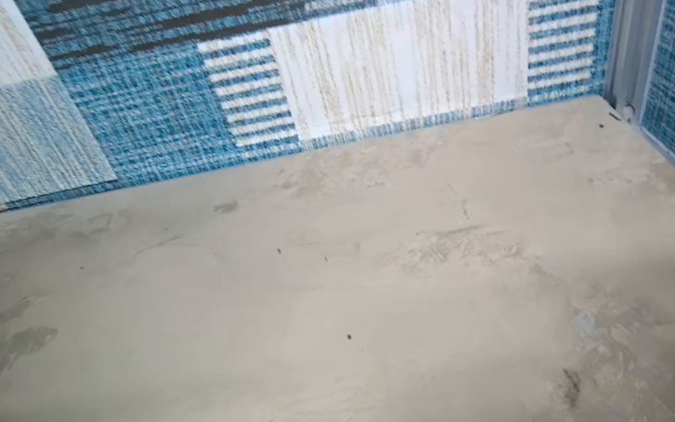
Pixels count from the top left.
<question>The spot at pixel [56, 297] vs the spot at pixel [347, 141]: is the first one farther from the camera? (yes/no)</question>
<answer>no</answer>
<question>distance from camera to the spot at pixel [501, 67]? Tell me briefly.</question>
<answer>Roughly 44.2 cm from the viewpoint.</answer>
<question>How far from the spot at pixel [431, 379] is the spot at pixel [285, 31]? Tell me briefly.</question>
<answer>Close to 34.3 cm.</answer>
